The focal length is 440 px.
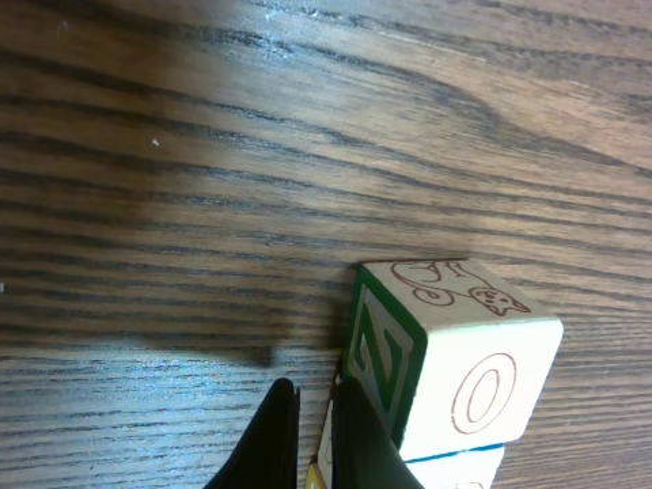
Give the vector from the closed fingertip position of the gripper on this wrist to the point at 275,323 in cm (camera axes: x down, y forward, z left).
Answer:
(-1.6, 0.4, 0.7)

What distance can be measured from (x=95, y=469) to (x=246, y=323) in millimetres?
50

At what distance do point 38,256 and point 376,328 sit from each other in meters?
0.066

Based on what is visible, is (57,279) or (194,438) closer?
(57,279)

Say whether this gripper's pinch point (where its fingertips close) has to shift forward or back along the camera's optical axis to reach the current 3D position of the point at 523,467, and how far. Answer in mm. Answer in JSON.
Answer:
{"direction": "forward", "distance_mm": 63}

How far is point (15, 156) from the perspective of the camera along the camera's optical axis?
0.229 ft

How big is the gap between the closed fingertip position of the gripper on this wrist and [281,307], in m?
0.021

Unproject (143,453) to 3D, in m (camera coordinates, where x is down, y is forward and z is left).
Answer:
(0.049, 0.101, 0.043)

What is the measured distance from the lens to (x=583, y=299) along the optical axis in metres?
0.131

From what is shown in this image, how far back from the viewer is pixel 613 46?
0.100m

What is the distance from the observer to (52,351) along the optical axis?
0.277ft

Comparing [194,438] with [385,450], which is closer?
[385,450]

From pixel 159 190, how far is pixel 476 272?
2.76 inches

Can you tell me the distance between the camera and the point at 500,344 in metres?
0.081

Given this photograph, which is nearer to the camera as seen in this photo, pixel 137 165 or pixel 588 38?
pixel 137 165

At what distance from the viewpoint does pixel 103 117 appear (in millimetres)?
72

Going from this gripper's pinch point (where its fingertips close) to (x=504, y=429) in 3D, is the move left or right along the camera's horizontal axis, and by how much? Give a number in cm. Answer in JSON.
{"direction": "right", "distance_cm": 4.1}

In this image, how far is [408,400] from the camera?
0.081 m

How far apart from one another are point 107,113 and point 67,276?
3.1 centimetres

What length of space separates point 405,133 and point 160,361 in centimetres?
7.1

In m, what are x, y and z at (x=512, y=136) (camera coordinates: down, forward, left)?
(-0.024, 0.100, -0.042)

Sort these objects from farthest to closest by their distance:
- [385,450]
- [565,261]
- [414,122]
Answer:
[565,261] → [414,122] → [385,450]

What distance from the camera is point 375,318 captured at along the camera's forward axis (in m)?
0.093

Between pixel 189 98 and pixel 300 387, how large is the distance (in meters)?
0.072

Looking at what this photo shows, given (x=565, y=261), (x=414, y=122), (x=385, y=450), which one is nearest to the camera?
(x=385, y=450)

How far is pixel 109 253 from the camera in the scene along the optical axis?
0.081 meters

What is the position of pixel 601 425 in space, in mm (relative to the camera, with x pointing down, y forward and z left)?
(66, 164, -101)
